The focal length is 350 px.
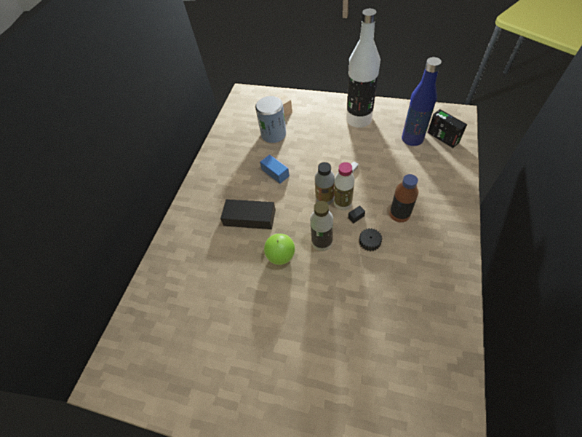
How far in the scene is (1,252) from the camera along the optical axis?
23.82 inches

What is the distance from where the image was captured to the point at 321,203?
0.701 meters

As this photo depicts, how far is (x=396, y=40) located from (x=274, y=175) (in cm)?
189.5

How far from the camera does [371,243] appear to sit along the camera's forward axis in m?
0.779

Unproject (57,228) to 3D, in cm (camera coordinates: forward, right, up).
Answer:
(70.9, -47.1, -2.0)

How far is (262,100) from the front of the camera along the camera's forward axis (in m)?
0.939

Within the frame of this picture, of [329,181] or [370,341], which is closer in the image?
[370,341]

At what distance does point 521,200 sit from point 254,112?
82.6 centimetres

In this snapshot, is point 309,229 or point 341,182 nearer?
point 341,182

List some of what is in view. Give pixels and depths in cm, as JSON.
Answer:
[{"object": "bottle", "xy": [321, 226], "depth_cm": 71.6}, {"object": "gear", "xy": [370, 239], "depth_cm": 78.4}, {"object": "block", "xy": [274, 169], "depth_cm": 90.3}]

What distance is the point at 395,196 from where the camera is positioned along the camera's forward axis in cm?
77.2

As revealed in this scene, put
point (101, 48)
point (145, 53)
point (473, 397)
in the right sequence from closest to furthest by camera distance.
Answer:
point (473, 397), point (101, 48), point (145, 53)

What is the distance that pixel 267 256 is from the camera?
2.501 ft

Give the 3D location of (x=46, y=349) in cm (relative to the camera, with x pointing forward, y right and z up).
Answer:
(73.2, -51.0, -27.3)

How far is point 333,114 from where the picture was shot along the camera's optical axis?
1045 mm

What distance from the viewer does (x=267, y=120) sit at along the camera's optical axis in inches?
36.54

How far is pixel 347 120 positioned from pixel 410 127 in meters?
0.189

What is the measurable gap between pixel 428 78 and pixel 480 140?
1.174 meters
